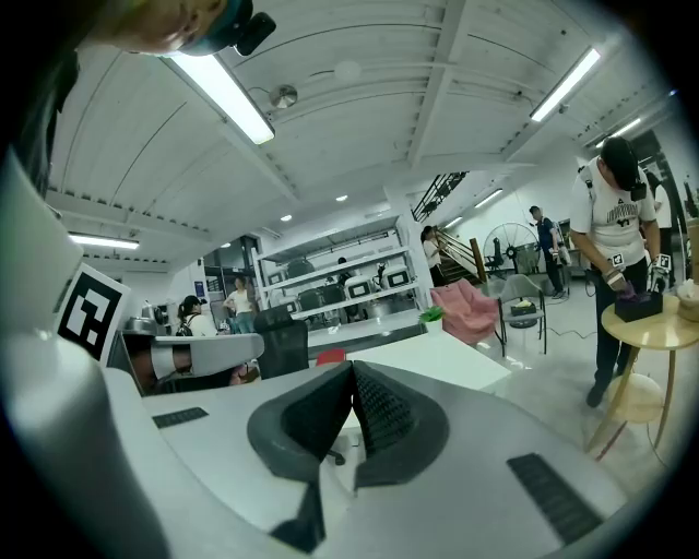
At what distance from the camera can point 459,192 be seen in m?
3.840

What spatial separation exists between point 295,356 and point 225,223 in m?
2.946

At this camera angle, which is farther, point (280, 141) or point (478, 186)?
point (478, 186)

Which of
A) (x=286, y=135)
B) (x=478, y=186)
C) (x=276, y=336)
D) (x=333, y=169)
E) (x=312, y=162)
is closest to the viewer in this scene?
(x=276, y=336)

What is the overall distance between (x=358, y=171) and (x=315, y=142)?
3.127ft

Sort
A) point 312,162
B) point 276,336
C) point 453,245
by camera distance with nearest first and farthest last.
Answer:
point 276,336
point 312,162
point 453,245

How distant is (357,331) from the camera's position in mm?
2003

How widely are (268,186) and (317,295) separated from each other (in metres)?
1.788

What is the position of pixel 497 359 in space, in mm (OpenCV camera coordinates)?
(1625, 886, 1381)

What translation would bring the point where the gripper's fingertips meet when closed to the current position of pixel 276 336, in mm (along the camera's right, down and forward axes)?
(-584, 390, 1090)

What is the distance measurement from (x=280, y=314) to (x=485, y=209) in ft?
19.390

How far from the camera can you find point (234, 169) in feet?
5.125

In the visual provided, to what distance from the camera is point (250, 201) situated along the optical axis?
229.0 cm

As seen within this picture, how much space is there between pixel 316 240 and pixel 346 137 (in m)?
1.371

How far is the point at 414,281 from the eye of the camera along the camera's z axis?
1.901m

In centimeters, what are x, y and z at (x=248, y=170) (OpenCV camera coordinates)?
(-132.5, -140.8, 167.8)

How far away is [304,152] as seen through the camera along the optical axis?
171.9 cm

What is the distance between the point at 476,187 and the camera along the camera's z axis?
11.420ft

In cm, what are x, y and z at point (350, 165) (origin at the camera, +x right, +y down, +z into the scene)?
(-3.0, -175.6, 221.3)

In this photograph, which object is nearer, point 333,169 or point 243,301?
point 333,169

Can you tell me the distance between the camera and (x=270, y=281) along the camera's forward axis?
6.862ft

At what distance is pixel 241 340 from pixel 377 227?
7.272 feet

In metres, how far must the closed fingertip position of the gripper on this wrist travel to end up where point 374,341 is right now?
2.589

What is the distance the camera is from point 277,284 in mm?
1928

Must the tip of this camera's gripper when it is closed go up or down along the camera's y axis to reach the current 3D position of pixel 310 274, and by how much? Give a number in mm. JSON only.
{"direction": "up", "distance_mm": 123}

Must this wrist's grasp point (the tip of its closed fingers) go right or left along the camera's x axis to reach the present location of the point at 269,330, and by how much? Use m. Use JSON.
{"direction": "left", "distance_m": 0.655}
